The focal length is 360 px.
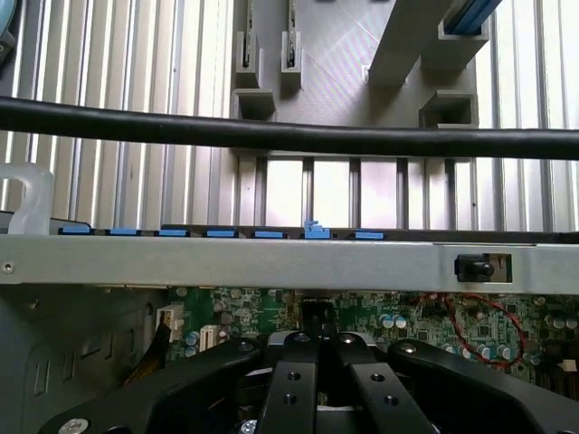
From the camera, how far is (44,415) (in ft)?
0.505

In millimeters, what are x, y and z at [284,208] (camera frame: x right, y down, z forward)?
(-4, -11, 295)

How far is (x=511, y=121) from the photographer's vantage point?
11.86 inches

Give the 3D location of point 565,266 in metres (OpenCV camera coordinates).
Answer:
(0.094, 0.015, 0.120)

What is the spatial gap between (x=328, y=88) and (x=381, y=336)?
0.204 m

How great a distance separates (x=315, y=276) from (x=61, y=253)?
89 mm

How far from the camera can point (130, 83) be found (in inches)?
12.05

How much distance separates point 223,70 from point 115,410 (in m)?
0.288

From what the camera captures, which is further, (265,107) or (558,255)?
(265,107)

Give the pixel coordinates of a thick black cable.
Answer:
(290, 136)

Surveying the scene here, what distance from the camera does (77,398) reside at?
0.176m

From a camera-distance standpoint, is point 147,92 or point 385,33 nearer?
point 385,33

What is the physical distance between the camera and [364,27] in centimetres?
30.4

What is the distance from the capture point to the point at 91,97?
305 millimetres

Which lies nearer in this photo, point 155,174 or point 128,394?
point 128,394

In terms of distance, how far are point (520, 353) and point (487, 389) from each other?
219mm

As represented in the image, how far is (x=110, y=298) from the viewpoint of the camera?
0.668ft

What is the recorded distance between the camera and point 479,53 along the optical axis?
308mm
